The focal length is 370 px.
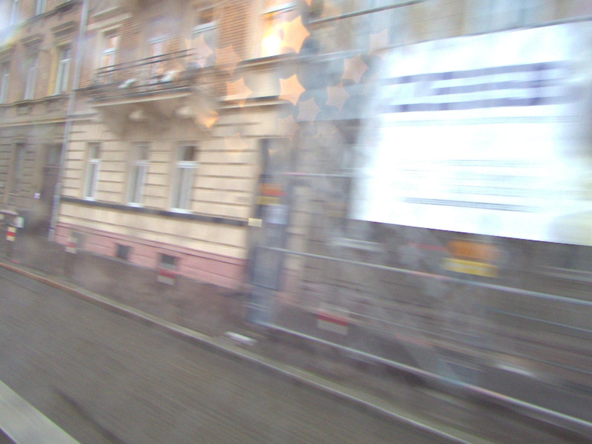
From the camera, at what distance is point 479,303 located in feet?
18.5

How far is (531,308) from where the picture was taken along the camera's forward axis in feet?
17.0

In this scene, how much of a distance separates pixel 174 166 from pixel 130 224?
222 cm

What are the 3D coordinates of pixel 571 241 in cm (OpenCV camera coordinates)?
(248, 16, 317)

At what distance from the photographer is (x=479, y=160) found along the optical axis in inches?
142

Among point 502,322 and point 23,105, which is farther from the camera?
point 23,105

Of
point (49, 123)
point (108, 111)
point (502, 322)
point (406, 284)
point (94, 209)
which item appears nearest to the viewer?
point (502, 322)

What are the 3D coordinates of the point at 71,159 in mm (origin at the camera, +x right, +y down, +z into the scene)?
(-7647, -2057, 12915)

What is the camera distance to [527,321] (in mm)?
5198

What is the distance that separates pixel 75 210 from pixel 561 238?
531 inches

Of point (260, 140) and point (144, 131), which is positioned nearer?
point (260, 140)

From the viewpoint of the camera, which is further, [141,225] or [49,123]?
[49,123]

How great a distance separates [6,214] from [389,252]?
53.5 feet

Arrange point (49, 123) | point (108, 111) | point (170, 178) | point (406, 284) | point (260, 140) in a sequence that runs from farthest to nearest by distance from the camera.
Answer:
point (49, 123), point (108, 111), point (170, 178), point (260, 140), point (406, 284)

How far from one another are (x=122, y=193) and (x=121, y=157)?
1.07 metres

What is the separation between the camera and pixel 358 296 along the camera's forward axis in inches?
263

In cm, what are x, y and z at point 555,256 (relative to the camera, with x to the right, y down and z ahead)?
(403, 52, 548)

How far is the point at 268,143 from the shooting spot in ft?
28.1

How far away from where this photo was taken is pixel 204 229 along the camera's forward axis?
9.06 metres

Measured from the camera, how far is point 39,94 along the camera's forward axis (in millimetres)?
14864

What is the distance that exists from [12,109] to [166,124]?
10256 mm

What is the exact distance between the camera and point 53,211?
45.8 feet

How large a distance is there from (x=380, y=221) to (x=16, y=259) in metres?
9.06
